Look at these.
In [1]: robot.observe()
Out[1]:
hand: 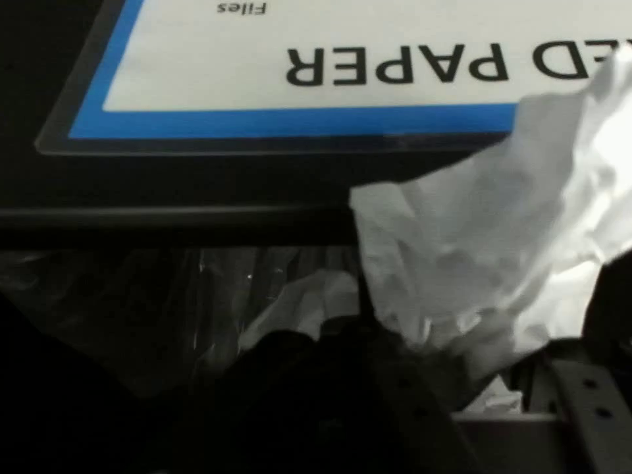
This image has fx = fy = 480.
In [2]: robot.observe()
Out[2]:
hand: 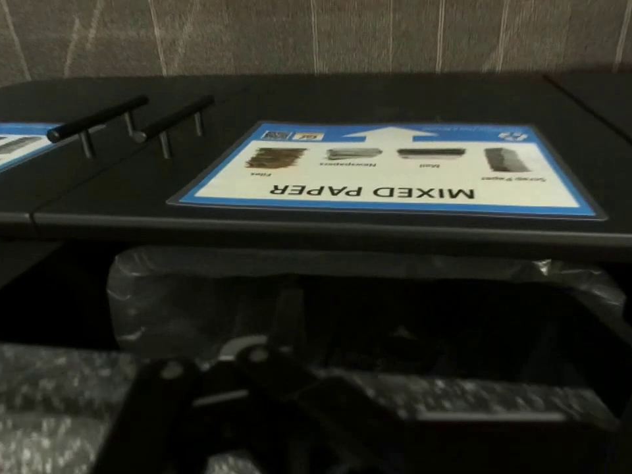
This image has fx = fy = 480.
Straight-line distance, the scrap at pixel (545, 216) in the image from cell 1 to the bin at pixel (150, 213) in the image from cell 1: 10.2 centimetres.
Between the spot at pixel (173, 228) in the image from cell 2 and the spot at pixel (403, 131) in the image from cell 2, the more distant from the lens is the spot at pixel (403, 131) in the image from cell 2.
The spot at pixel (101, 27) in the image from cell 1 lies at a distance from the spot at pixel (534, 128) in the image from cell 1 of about 15.6 centimetres.
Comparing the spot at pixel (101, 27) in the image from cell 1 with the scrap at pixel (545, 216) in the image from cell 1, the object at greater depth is the spot at pixel (101, 27) in the image from cell 1.
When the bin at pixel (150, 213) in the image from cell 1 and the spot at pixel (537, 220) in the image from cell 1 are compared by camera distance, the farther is the bin at pixel (150, 213) in the image from cell 1.
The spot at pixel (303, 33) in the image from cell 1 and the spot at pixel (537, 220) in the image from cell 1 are 11.0 centimetres apart.
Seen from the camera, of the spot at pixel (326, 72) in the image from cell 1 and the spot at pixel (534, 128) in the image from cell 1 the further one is the spot at pixel (326, 72) in the image from cell 1.
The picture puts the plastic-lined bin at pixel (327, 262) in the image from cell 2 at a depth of 33.1 centimetres.
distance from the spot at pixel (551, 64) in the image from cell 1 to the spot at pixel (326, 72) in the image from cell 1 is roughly 7.3 centimetres
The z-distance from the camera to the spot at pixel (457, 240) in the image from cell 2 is 30.0 centimetres.
